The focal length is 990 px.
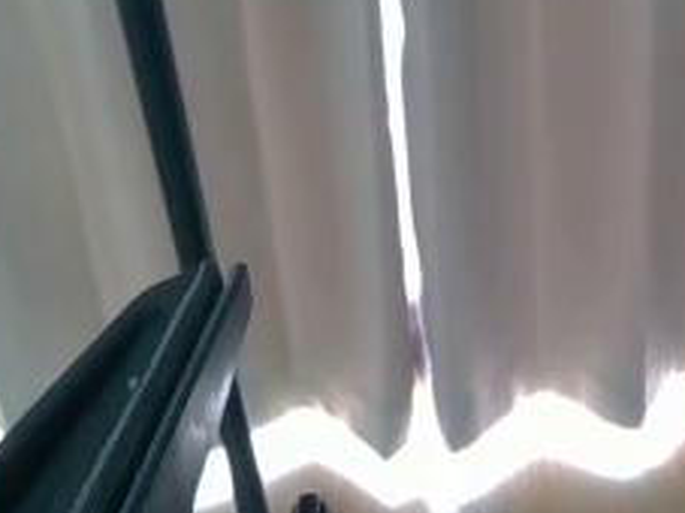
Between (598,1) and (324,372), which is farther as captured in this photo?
(324,372)

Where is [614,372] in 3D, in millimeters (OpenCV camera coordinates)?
(268, 115, 940)

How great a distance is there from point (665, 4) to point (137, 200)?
1.537ft

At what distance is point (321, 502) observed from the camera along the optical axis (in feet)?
3.23

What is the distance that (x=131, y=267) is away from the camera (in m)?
0.93

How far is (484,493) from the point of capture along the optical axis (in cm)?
97.9

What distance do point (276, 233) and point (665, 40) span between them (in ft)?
1.22

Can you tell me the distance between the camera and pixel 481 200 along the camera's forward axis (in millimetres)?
840

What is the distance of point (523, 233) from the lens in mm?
856

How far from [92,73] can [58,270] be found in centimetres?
21.0

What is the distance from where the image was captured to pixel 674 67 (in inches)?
29.96

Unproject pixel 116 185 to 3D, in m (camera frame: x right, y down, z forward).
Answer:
(-0.185, -0.058, 0.885)

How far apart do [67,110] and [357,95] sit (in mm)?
237

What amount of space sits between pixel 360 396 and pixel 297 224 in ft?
0.67

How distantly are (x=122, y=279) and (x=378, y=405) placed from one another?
0.879 feet

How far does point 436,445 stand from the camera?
996 millimetres

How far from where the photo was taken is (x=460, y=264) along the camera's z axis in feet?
2.87

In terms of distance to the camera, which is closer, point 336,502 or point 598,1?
point 598,1

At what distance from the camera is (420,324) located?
3.004 ft

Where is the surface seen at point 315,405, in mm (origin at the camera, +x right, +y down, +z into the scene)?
(-25, 152, 1006)
